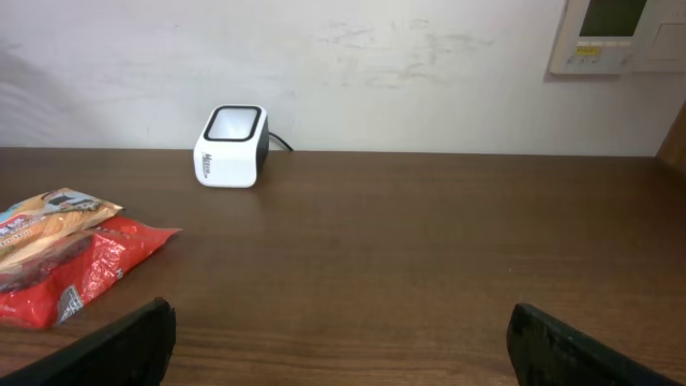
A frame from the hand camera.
The side-to-side move that centers the gripper on the yellow printed snack bag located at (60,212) is 30 centimetres left.
Moving straight along its axis, the tool tip reaches the level of the yellow printed snack bag after 25 centimetres.
